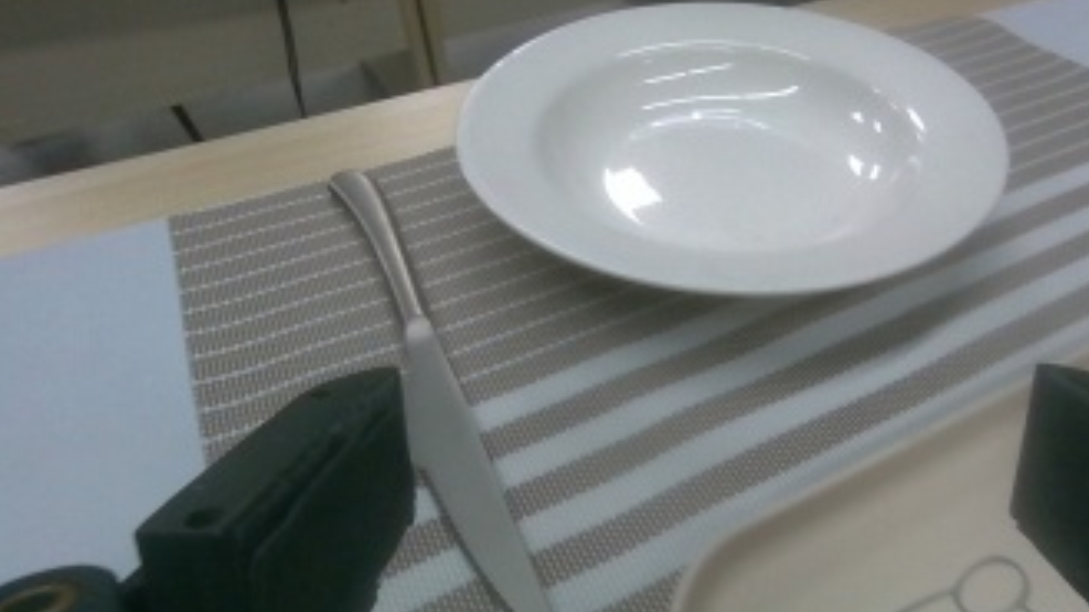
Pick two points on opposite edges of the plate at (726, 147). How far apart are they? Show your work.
Actual size ≈ 20.2 cm
Opposite edges: (458, 148), (1004, 148)
Apparent size = 1004 − 458 = 546 px
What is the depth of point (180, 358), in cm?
23.8
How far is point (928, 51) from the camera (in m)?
0.39
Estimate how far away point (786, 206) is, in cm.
28.9
